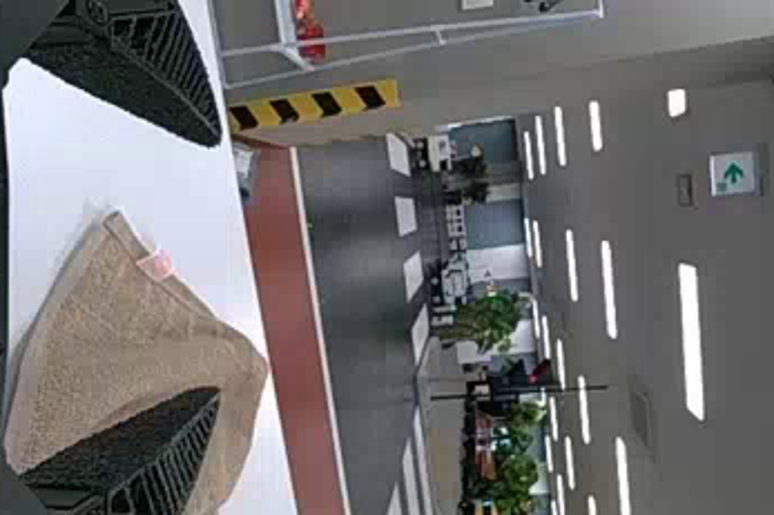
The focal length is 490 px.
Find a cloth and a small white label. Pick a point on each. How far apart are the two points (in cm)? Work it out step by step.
Cloth: at (128, 344), depth: about 34.4 cm
Small white label: at (737, 179), depth: about 270.5 cm
Difference across the image: about 210.6 cm
Depth difference = 270.5 - 34.4 = 236.1 cm
Total distance = sqrt(difference across the image^2 + depth difference^2) = sqrt(210.6^2 + 236.1^2) = 316.4 cm
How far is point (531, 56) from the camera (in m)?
1.90
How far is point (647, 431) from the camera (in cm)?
531.6
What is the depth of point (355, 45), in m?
1.98
